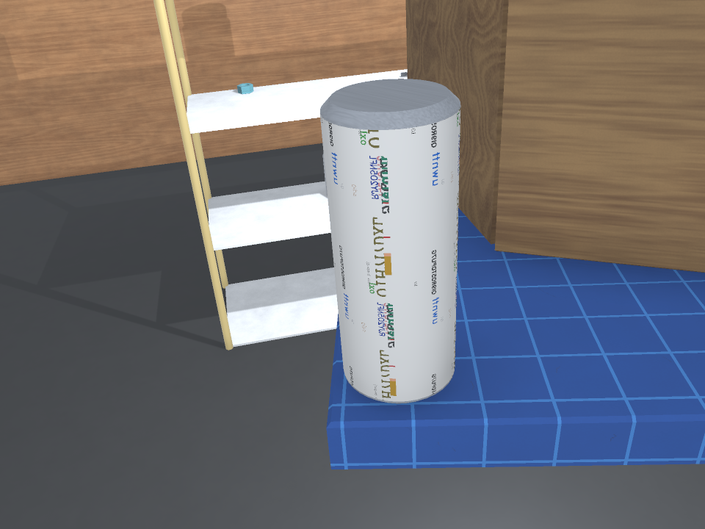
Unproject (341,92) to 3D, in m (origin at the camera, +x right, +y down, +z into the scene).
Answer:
(-0.004, -0.067, 0.244)

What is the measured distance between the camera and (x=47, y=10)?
2.303 metres

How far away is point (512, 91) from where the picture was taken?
342 millimetres

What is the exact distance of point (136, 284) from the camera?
1.815 metres

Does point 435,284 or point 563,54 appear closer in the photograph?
point 435,284

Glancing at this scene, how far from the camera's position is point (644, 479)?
111.6 centimetres

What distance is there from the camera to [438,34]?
0.439 meters

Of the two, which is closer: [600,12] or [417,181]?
[417,181]

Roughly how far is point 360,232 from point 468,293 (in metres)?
0.137

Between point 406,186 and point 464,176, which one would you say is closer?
point 406,186

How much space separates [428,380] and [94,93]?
2.538 m

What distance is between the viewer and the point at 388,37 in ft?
8.539

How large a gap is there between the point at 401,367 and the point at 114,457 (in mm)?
1141

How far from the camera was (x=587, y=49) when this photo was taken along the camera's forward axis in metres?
0.320

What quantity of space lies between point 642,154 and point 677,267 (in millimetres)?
72

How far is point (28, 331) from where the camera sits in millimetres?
1643

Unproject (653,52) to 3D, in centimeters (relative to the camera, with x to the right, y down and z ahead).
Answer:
(14.9, -10.4, 31.0)
